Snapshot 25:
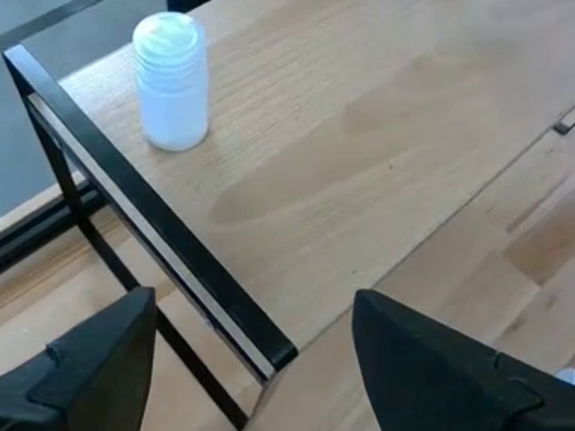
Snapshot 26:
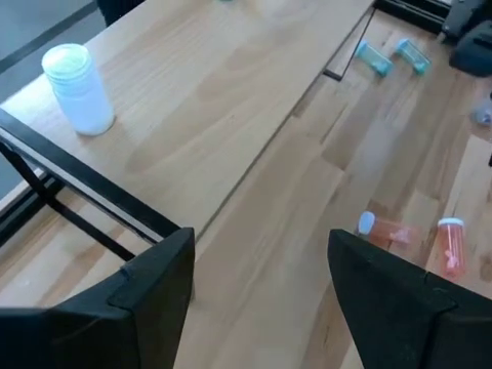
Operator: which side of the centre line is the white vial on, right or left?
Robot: left
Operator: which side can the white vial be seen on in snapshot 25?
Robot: left
